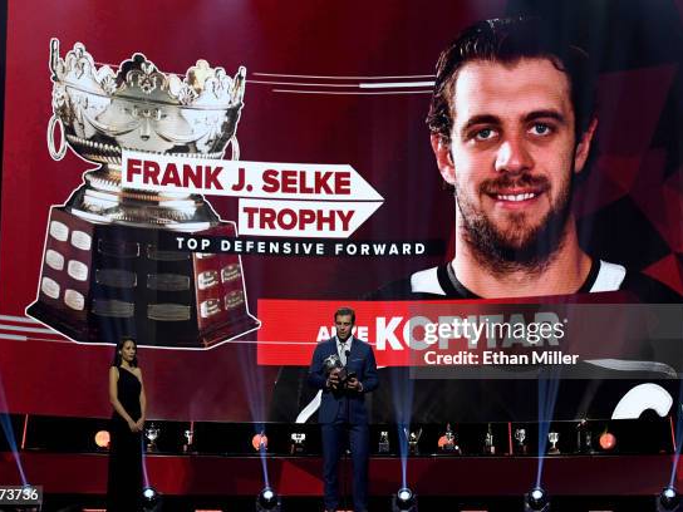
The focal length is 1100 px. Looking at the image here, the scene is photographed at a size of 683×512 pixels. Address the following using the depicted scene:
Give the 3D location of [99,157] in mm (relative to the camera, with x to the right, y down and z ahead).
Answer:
(-1855, -757, 8404)

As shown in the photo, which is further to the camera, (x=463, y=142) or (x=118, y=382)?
(x=463, y=142)

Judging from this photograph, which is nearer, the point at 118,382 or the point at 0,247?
the point at 118,382

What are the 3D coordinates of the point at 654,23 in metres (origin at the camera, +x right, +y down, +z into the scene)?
(2.46, -1.83, 8.59)

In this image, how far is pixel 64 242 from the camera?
8287 mm

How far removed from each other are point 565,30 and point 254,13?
7.99ft

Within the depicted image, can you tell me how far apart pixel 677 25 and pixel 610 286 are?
2.12 m

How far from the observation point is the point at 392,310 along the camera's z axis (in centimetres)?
848

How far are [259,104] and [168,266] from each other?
144cm

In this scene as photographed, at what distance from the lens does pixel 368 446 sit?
6656mm

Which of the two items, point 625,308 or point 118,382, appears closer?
point 118,382

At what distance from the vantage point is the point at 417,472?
8.31m

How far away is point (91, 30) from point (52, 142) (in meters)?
0.92

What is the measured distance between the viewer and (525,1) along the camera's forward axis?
8580mm

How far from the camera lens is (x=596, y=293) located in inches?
333

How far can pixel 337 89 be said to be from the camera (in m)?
8.53

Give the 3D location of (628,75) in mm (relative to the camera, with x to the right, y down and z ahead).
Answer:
(2233, -1402, 8526)

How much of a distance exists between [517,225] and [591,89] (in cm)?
120

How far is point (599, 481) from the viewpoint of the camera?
827cm

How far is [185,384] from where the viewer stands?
27.3ft

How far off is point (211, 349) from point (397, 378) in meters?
1.44
